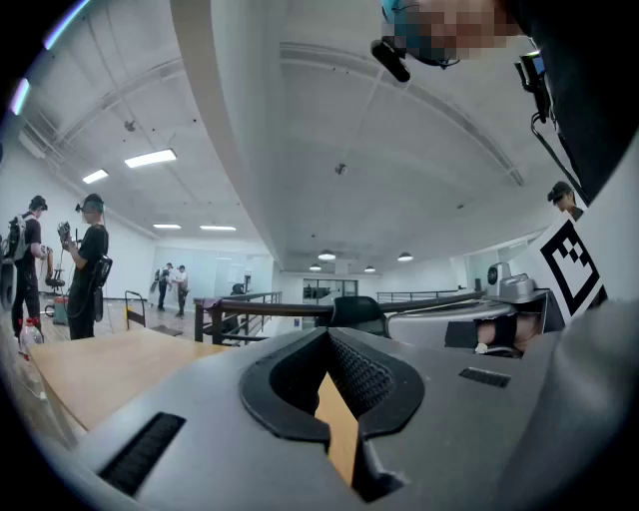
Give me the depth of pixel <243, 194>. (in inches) 61.7 inches.
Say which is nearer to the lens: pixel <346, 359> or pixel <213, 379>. Pixel <213, 379>.
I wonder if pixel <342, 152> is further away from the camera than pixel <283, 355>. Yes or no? Yes.
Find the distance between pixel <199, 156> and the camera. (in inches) 78.8 inches.
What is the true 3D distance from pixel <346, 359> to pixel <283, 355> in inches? 1.5 inches.
